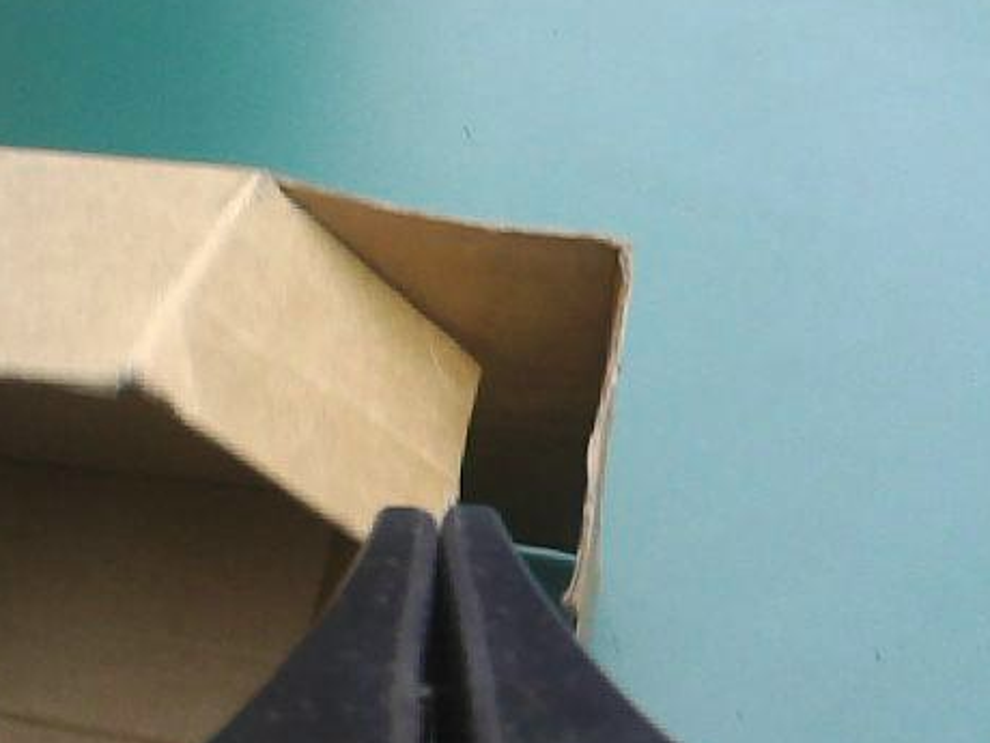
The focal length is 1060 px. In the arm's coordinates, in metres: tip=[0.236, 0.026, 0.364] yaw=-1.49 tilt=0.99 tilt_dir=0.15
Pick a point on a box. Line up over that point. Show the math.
Box: at (128, 524)
Spot straight below the gripper: below the image
Gap right in the image ≈ -0.140 m
Gap up in the image ≈ 0.125 m
Image right, in the arm's axes = (cos(yaw), sin(yaw)) = (cos(-1.49), sin(-1.49)) = (0.081, -0.997)
Image up, in the arm's axes = (-sin(yaw), cos(yaw)) = (0.997, 0.081)
Move = gap right * image right + gap up * image up = -0.140 * (0.081, -0.997) + 0.125 * (0.997, 0.081) = (0.113, 0.150) m
Target = tip + move = (0.236, 0.026) + (0.113, 0.150) = (0.349, 0.176) m
Length of the move = sqrt(0.113^2 + 0.150^2) = 0.188 m
Lined up already (within 0.02 m)? 0.188 >= 0.02, so no
